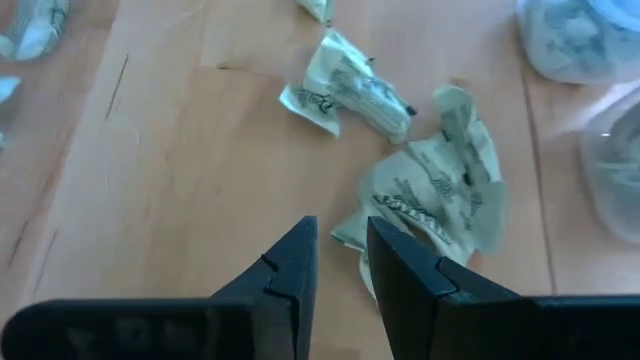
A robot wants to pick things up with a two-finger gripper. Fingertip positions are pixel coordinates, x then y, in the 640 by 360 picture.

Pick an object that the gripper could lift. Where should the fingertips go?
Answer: [[435, 87], [459, 271]]

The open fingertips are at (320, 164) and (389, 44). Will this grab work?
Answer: Yes

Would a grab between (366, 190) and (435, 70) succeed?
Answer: No

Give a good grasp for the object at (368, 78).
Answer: [[278, 155], [391, 54]]

